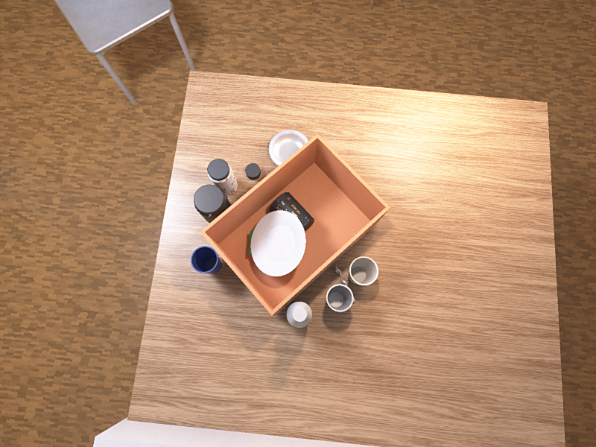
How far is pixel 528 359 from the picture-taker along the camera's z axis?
104.3 centimetres

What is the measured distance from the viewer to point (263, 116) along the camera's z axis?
1197 mm

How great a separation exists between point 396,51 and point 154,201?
1.60 meters

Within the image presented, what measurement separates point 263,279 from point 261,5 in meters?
1.94

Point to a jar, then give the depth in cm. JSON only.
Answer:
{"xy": [211, 202], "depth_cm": 100.7}

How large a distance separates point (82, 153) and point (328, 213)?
1.65m

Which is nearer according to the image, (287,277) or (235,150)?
(287,277)

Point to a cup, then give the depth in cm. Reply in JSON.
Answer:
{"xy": [205, 260], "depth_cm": 108.5}

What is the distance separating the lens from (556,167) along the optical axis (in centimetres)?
214.2

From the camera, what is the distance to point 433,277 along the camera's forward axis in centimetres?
109.0

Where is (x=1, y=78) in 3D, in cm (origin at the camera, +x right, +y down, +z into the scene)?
(-167.3, -81.8, 224.3)

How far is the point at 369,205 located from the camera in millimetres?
1042

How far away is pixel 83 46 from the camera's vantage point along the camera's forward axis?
7.525ft

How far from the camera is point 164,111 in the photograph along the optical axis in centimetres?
220.3

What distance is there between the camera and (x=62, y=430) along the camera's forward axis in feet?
6.01

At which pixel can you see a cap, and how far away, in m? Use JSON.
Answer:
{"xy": [252, 171], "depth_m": 1.130}

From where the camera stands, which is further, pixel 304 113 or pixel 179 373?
pixel 304 113

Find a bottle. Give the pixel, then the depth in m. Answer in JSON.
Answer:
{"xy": [299, 314], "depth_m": 0.840}

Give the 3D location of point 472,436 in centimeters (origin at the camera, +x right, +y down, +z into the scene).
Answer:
(44.0, 53.6, 100.0)

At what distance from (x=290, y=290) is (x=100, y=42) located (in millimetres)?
1482
